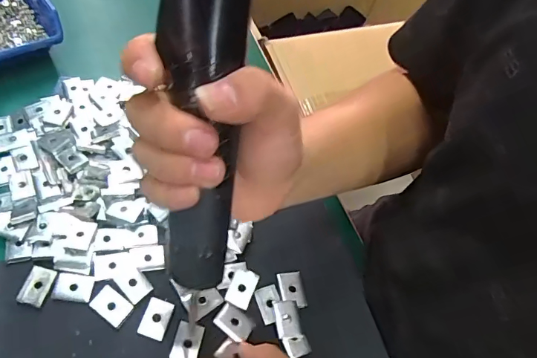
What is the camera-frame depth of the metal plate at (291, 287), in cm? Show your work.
Edges: (289, 272), (298, 308)
Physical span parallel to the image plane: about 3.0 cm
Apparent span = sqrt((298 - 289)^2 + (308 - 272)^2) = 37 px
Focal length: about 420 px
Distance from the camera = focal length * physical span / apparent span = 420 * 3.0 / 37 = 34.1 cm
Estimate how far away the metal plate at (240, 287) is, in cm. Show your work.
Edges: (249, 270), (234, 306)
Physical span parallel to the image plane: about 3.1 cm
Apparent span = sqrt((249 - 234)^2 + (306 - 270)^2) = 39 px
Distance from the camera = focal length * physical span / apparent span = 420 * 3.1 / 39 = 33.4 cm
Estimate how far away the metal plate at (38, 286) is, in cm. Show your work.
Edges: (46, 268), (27, 304)
Physical span parallel to the image plane: about 3.1 cm
Apparent span = sqrt((46 - 27)^2 + (304 - 268)^2) = 41 px
Distance from the camera = focal length * physical span / apparent span = 420 * 3.1 / 41 = 31.8 cm
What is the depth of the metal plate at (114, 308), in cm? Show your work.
Edges: (97, 294), (126, 318)
Physical span parallel to the image plane: about 2.9 cm
Apparent span = sqrt((126 - 97)^2 + (318 - 294)^2) = 38 px
Distance from the camera = focal length * physical span / apparent span = 420 * 2.9 / 38 = 32.1 cm
